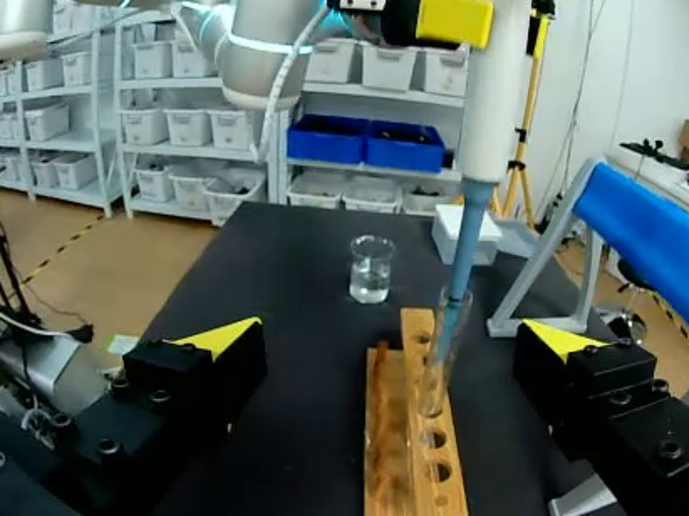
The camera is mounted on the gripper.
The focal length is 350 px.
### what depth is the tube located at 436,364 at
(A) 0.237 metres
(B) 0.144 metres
A

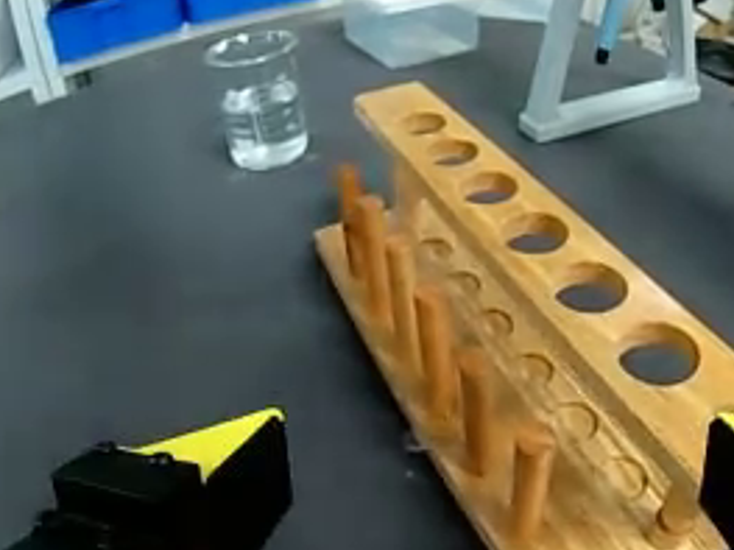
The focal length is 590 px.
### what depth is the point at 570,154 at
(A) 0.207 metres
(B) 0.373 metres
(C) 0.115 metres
B

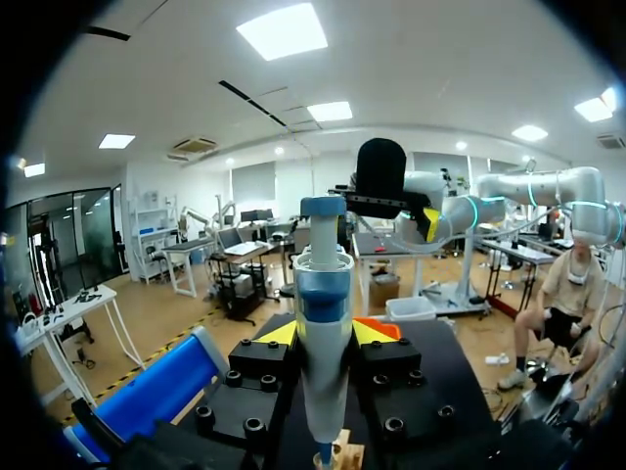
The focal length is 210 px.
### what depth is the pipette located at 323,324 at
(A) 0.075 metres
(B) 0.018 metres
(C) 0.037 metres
A

